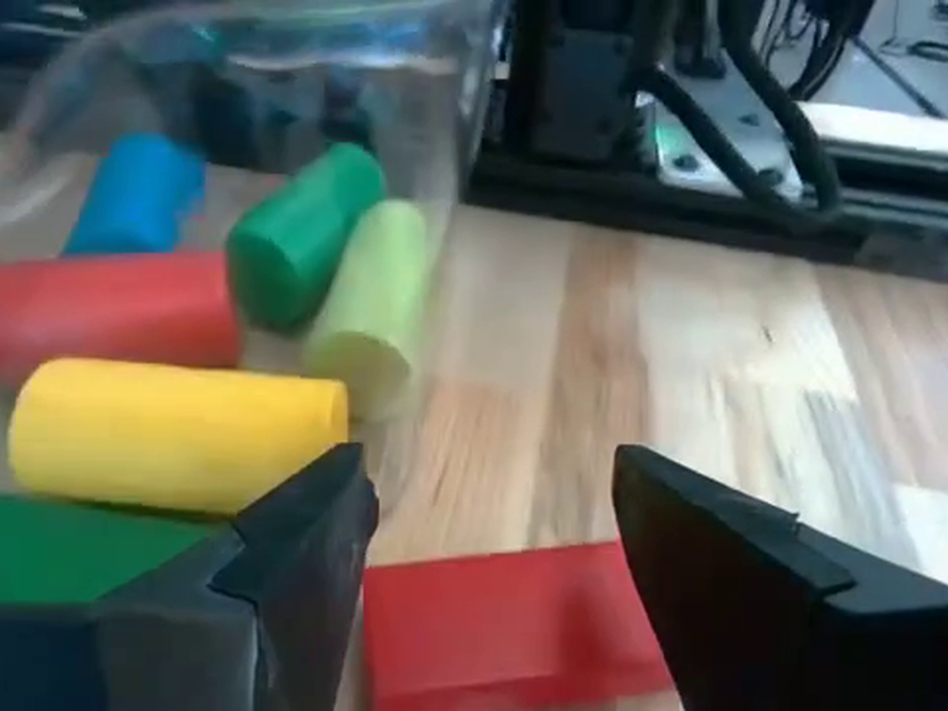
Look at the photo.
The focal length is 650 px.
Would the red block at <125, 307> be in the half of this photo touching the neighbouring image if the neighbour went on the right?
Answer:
no
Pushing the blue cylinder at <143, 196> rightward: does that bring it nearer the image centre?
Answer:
yes
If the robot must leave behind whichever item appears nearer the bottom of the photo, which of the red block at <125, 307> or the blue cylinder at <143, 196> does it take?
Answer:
the blue cylinder
